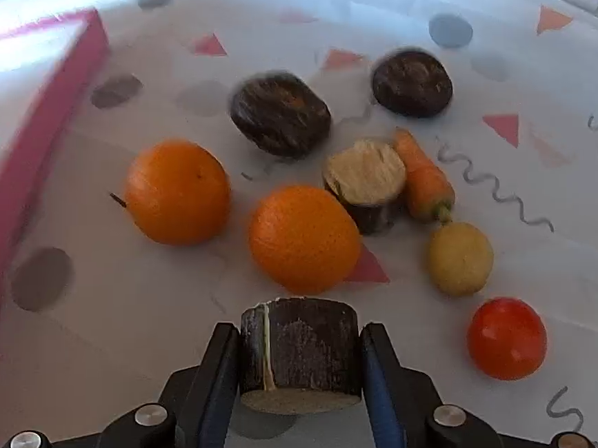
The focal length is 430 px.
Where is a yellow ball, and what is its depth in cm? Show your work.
Location: (459, 252)
Edge pixels: (459, 222), (459, 296)
Size in the image = 296 - 222 = 74 px
Real size ≈ 2.7 cm
Depth = focal length × real size / size in the image = 430 × 2.7 / 74 = 15.7 cm
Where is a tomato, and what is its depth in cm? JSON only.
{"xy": [505, 330], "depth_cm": 12.8}
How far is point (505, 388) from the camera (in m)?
0.14
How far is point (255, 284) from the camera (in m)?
0.16
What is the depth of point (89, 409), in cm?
12.7
